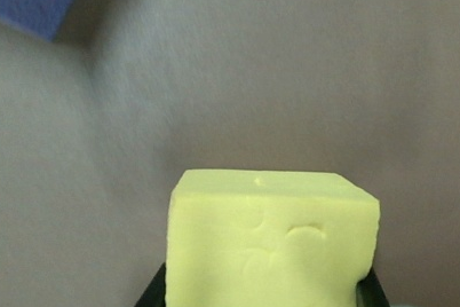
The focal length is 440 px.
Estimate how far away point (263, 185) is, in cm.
14.3
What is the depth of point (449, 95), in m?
0.20
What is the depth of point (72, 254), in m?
0.17
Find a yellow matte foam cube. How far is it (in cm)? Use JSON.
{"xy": [269, 248], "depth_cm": 12.7}
